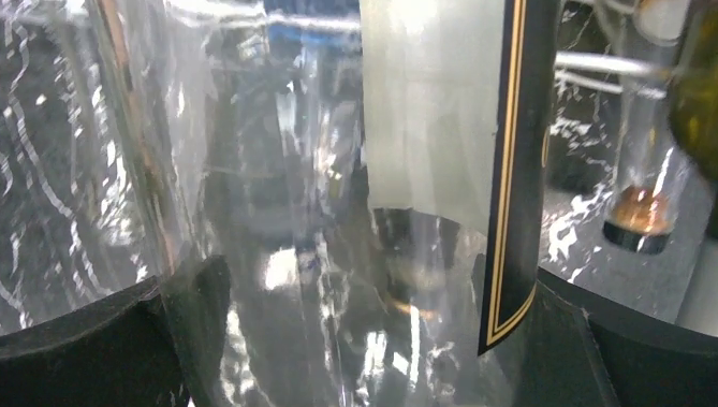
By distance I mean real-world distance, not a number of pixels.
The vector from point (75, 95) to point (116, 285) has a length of 133 mm.
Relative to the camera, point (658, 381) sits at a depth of 61 mm.
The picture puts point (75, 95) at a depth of 301 mm.
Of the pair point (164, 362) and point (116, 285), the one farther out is point (116, 285).
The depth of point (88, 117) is 303 mm.
